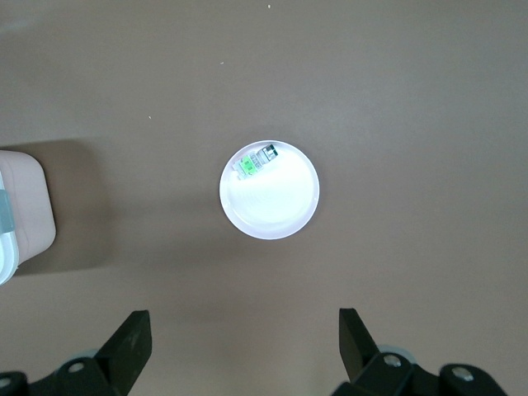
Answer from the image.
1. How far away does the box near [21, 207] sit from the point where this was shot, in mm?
522 mm
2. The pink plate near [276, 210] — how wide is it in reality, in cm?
19 cm
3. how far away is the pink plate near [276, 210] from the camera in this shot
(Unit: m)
0.61 m
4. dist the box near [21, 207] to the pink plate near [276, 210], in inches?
17 in
